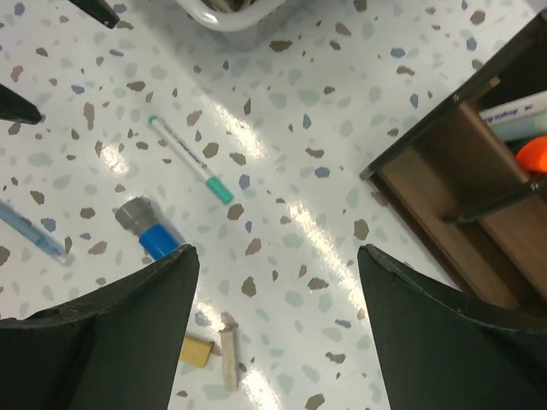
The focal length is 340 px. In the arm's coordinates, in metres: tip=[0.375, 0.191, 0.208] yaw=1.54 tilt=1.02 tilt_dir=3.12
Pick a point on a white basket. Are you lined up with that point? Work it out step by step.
White basket: at (245, 27)
Spot straight below the gripper: (282, 256)
Error right in the picture ≈ -0.027 m
Error up in the picture ≈ 0.176 m
Picture right, in the arm's axes = (cos(yaw), sin(yaw)) = (cos(1.54), sin(1.54)) = (0.031, 1.000)
Picture up, in the arm's axes = (-sin(yaw), cos(yaw)) = (-1.000, 0.031)
Move = error right × picture right + error up × picture up = -0.027 × (0.031, 1.000) + 0.176 × (-1.000, 0.031) = (-0.177, -0.022) m
Goal = tip + move = (0.375, 0.191) + (-0.177, -0.022) = (0.198, 0.169) m
Length of the move = √((-0.177)² + (-0.022)²) = 0.178 m
Lined up (within 0.02 m)? 0.178 ≥ 0.02, so no
